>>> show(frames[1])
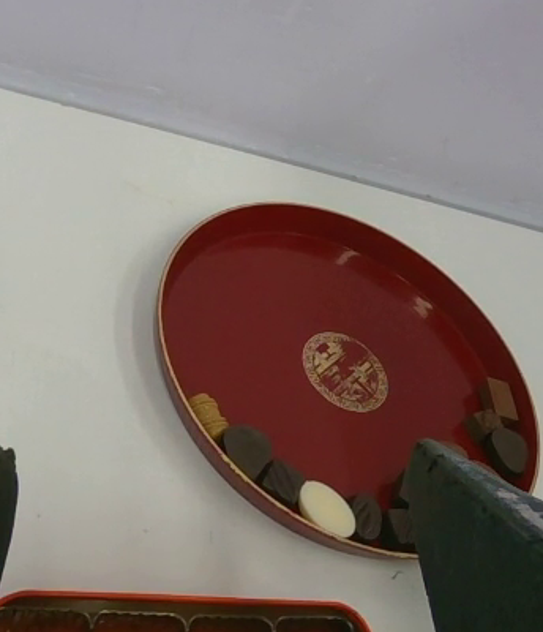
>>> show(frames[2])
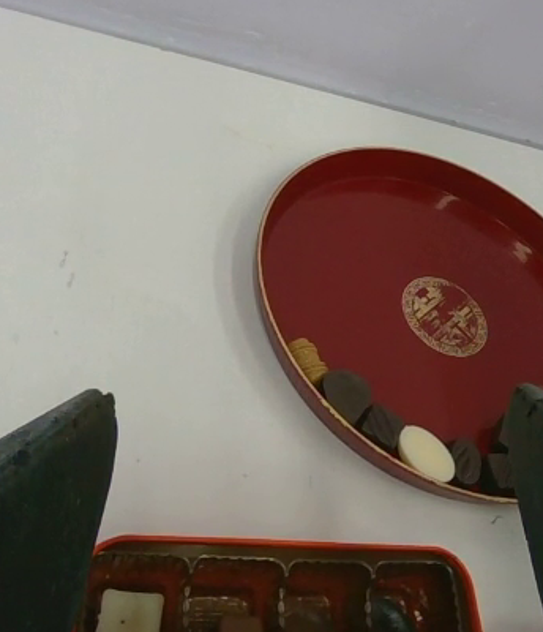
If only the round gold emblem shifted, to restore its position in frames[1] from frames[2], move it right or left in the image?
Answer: left
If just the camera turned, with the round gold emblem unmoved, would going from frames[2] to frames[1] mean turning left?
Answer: no
